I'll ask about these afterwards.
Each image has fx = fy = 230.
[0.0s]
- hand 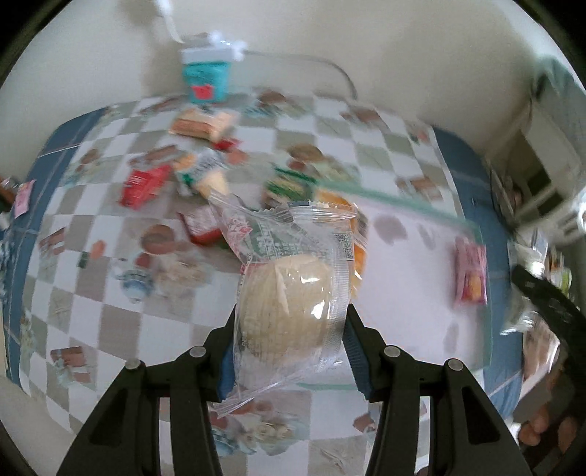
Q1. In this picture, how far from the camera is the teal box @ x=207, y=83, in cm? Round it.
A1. 30

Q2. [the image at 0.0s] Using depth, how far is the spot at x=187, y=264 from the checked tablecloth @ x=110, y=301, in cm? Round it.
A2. 12

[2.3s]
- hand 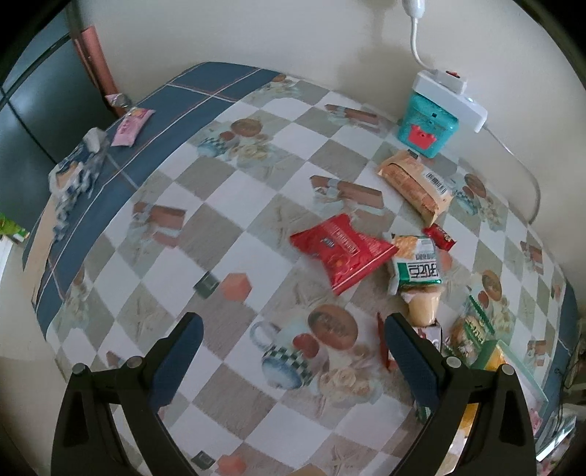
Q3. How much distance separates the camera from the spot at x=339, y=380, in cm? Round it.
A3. 19

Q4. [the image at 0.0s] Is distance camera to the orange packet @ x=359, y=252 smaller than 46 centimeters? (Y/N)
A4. Y

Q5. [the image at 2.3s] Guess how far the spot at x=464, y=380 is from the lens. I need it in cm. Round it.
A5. 5

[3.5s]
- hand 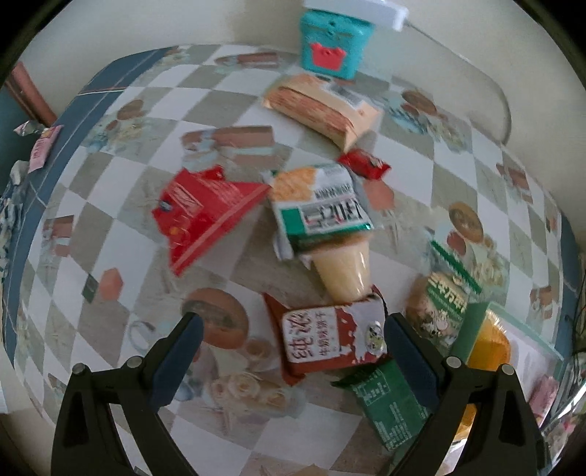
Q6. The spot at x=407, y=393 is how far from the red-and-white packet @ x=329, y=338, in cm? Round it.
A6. 7

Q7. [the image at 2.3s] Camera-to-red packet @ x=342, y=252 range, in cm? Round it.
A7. 19

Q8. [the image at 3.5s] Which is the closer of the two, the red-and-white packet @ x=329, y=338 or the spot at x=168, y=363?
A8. spot at x=168, y=363

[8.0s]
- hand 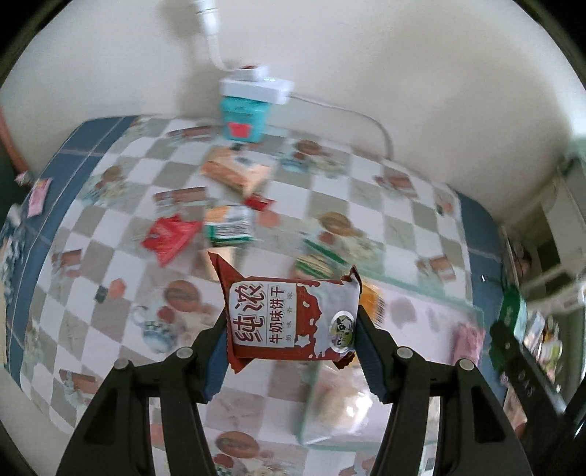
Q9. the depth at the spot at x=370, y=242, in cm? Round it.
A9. 33

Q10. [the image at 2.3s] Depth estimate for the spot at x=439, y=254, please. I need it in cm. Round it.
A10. 22

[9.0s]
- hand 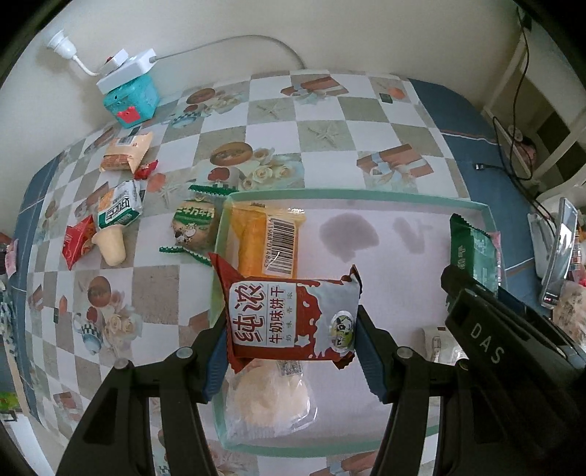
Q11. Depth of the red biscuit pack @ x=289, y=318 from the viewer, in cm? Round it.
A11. 10

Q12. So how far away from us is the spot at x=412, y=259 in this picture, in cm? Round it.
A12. 20

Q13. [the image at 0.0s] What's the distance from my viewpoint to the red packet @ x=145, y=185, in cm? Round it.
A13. 22

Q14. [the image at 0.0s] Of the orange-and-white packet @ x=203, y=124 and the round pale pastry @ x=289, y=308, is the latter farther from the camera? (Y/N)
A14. N

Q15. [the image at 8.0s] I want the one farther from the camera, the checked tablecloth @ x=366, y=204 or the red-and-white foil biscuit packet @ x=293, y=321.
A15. checked tablecloth

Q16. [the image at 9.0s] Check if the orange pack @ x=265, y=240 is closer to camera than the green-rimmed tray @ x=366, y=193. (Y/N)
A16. Y

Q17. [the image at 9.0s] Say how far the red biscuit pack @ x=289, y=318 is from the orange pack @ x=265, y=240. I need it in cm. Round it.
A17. 8

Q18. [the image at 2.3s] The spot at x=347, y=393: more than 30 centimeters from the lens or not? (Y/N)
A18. N

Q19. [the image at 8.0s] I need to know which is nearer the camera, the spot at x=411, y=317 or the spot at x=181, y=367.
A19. spot at x=181, y=367

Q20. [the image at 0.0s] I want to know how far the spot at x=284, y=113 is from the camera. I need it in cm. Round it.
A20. 35

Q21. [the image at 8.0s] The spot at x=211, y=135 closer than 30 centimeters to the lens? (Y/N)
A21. N

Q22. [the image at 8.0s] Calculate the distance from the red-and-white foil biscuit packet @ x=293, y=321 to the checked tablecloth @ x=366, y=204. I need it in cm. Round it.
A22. 32

